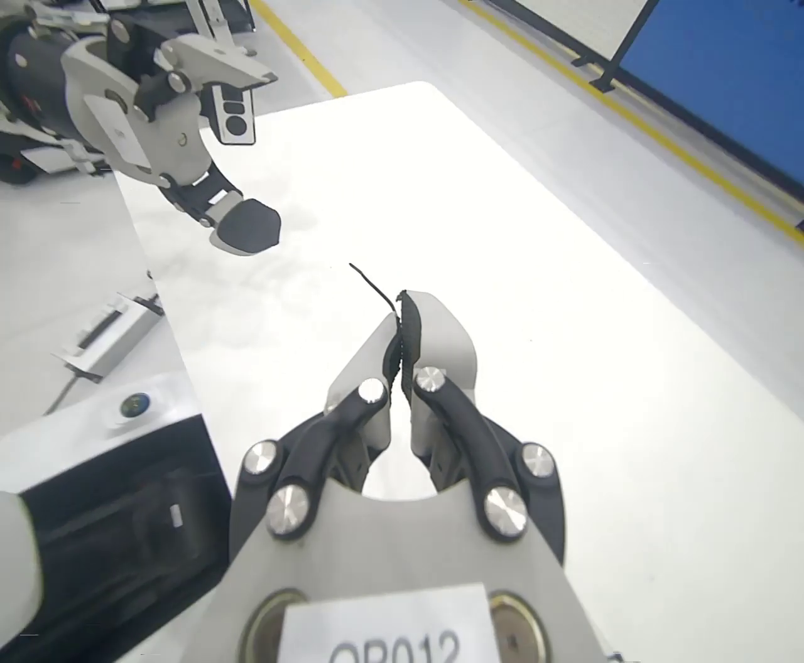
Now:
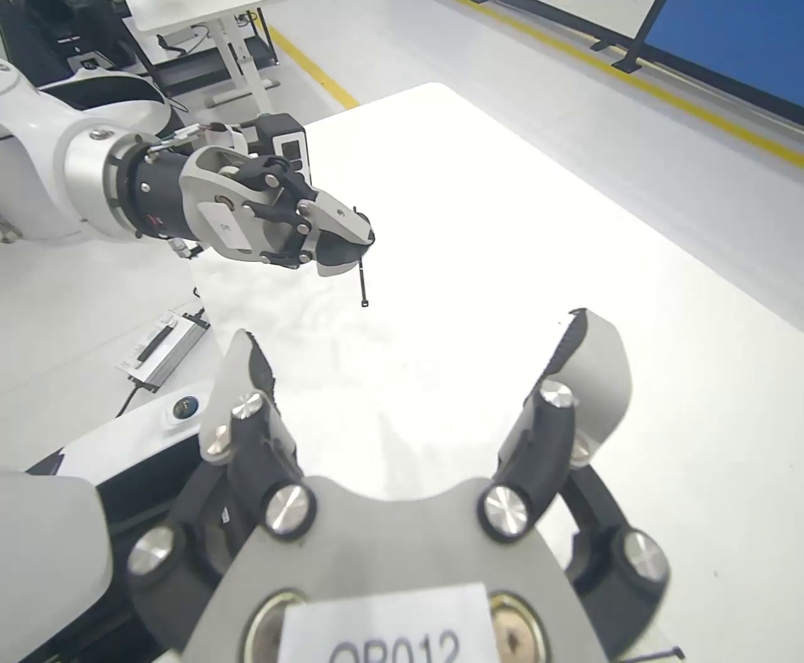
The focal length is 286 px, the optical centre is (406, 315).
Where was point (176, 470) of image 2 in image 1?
[119, 472]
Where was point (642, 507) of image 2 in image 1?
[594, 517]
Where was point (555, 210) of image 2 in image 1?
[533, 227]
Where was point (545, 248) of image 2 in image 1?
[522, 265]
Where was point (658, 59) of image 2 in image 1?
[630, 83]
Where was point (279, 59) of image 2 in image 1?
[257, 26]
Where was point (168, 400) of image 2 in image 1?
[114, 395]
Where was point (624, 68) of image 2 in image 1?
[599, 87]
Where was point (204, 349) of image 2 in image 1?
[157, 340]
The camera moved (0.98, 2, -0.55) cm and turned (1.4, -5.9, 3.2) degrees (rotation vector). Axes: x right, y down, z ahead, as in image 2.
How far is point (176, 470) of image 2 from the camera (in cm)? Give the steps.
Same point in image 1: (119, 472)
Lens distortion: too large to triangulate
Depth by eye ≈ 56.7 cm
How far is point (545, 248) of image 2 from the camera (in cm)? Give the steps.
Same point in image 1: (522, 265)
Lens distortion: small
With the camera's turn undone = (522, 265) rotated by (-1.4, 5.9, -3.2) degrees = (554, 262)
Parallax in y = 262 − 248 = 14 px
Pixels from centre = 262 − 315 = -53 px
Depth = (focal length × move down − pixels from centre × move ahead) / parallax = (286 × 2 − (-53) × (-0.55)) / 14 = (572 − 29.15) / 14 = 542.85 / 14 = 38.8 cm
